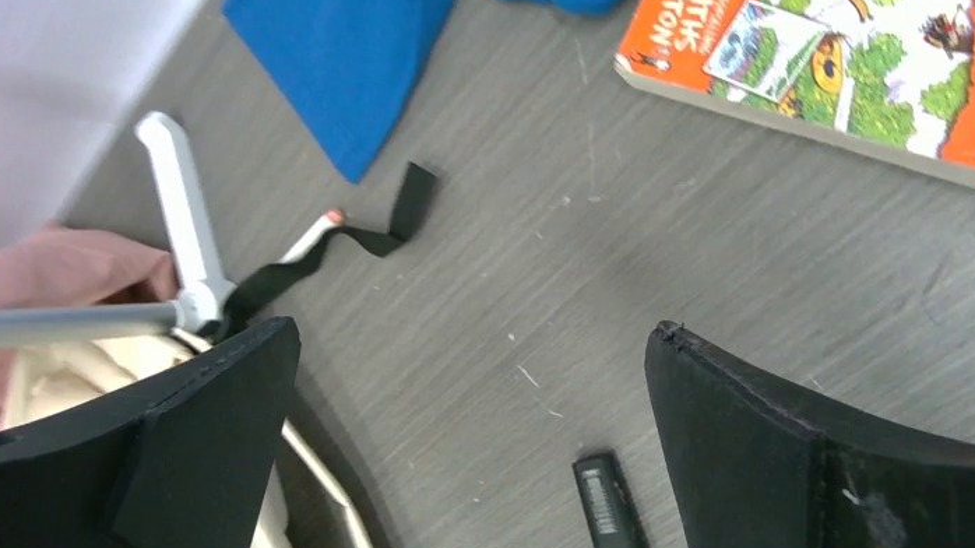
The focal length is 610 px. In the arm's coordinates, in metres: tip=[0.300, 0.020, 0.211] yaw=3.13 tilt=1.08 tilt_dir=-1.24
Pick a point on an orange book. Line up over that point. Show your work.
Orange book: at (870, 34)
Spot straight below the gripper: (670, 331)
Gap right in the picture ~ 0.097 m
Gap up in the picture ~ 0.124 m
Picture right, in the arm's axes = (cos(yaw), sin(yaw)) = (cos(3.13), sin(3.13)) = (-1.000, 0.012)
Picture up, in the arm's axes = (-sin(yaw), cos(yaw)) = (-0.012, -1.000)
Move = gap right * picture right + gap up * picture up = 0.097 * (-1.000, 0.012) + 0.124 * (-0.012, -1.000) = (-0.098, -0.123) m
Target = tip + move = (0.300, 0.020) + (-0.098, -0.123) = (0.202, -0.103) m
Distance to move = sqrt((-0.098)**2 + (-0.123)**2) = 0.157 m
Lined up already (within 0.02 m)? 0.157 >= 0.02, so no
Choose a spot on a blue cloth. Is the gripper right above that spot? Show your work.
Blue cloth: at (340, 2)
Spot straight below the gripper: (670, 331)
Gap right in the picture ~ -0.216 m
Gap up in the picture ~ 0.233 m
Picture right, in the arm's axes = (cos(yaw), sin(yaw)) = (cos(3.13), sin(3.13)) = (-1.000, 0.012)
Picture up, in the arm's axes = (-sin(yaw), cos(yaw)) = (-0.012, -1.000)
Move = gap right * picture right + gap up * picture up = -0.216 * (-1.000, 0.012) + 0.233 * (-0.012, -1.000) = (0.213, -0.236) m
Target = tip + move = (0.300, 0.020) + (0.213, -0.236) = (0.513, -0.216) m
Distance to move = sqrt(0.213**2 + (-0.236)**2) = 0.318 m
Lined up (within 0.02 m)? 0.318 >= 0.02, so no
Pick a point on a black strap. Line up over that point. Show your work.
Black strap: at (261, 288)
Spot straight below the gripper: (670, 331)
Gap right in the picture ~ -0.299 m
Gap up in the picture ~ 0.032 m
Picture right, in the arm's axes = (cos(yaw), sin(yaw)) = (cos(3.13), sin(3.13)) = (-1.000, 0.012)
Picture up, in the arm's axes = (-sin(yaw), cos(yaw)) = (-0.012, -1.000)
Move = gap right * picture right + gap up * picture up = -0.299 * (-1.000, 0.012) + 0.032 * (-0.012, -1.000) = (0.299, -0.036) m
Target = tip + move = (0.300, 0.020) + (0.299, -0.036) = (0.599, -0.016) m
Distance to move = sqrt(0.299**2 + (-0.036)**2) = 0.301 m
Lined up already (within 0.02 m)? 0.301 >= 0.02, so no
